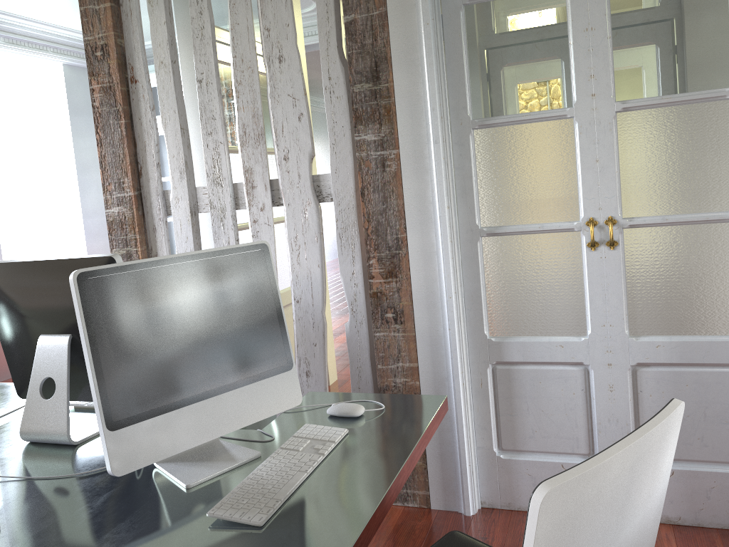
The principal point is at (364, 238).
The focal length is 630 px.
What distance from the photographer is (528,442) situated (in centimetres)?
246

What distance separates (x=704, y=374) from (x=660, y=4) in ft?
4.23

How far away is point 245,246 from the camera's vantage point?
1.53 meters

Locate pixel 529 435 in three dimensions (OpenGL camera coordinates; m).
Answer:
(0.64, -0.77, -2.45)

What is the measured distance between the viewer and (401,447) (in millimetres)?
1430

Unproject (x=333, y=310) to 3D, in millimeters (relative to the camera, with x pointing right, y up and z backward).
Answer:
(-342, -793, -6955)

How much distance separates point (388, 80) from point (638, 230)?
42.2 inches

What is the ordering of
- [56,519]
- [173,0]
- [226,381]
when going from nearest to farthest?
[56,519] → [226,381] → [173,0]

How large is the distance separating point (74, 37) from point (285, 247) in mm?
3564

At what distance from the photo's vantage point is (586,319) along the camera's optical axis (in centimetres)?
234

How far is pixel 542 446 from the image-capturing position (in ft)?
8.01

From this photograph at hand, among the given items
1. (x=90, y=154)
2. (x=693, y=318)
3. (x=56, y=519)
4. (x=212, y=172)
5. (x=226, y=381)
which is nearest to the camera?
(x=56, y=519)

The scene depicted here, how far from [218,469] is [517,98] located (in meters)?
1.66

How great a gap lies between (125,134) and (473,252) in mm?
1657

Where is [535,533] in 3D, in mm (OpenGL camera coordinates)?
(225, -390, -832)

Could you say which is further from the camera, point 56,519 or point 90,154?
point 90,154

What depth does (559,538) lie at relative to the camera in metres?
0.87

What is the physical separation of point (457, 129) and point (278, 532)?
1.67 m

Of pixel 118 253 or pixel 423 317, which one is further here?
pixel 118 253

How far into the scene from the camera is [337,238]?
103 inches

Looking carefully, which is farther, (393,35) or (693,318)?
(393,35)

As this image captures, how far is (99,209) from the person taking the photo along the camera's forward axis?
6461 mm

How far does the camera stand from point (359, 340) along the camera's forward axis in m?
2.64
